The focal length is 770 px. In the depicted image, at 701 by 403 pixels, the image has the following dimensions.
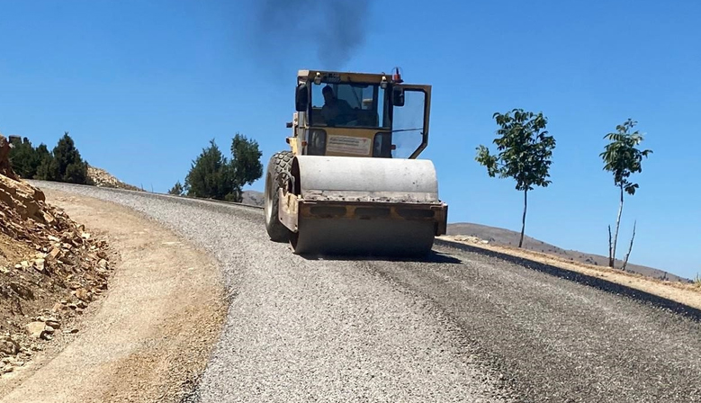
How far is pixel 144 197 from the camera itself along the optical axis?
803 inches

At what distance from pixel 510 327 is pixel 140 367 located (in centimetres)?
387

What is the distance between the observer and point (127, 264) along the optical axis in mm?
13203

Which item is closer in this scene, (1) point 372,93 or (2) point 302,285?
(2) point 302,285

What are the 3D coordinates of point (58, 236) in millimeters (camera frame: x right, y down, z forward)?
(-5120, 608, 13516)

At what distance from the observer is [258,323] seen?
852 cm

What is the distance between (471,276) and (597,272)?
6688mm

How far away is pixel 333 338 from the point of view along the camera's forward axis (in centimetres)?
787

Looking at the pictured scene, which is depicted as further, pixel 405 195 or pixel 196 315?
pixel 405 195

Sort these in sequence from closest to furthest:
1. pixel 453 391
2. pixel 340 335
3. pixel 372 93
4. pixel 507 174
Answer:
pixel 453 391
pixel 340 335
pixel 372 93
pixel 507 174

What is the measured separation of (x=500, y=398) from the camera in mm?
6332

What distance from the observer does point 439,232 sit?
1188 centimetres

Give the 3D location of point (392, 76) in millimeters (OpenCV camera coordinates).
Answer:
(755, -2224, 13734)

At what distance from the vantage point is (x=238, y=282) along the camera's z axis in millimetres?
10492

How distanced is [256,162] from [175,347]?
30596mm

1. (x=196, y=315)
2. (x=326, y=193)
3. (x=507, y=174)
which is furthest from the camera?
(x=507, y=174)

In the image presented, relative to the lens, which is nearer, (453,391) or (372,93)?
(453,391)

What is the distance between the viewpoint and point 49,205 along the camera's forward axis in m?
15.3

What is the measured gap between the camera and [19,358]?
8.59m

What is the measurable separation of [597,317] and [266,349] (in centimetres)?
391

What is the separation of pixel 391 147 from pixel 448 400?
7.82 m

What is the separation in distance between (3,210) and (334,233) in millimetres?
5658

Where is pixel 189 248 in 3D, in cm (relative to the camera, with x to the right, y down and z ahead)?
(-281, 82, 1343)
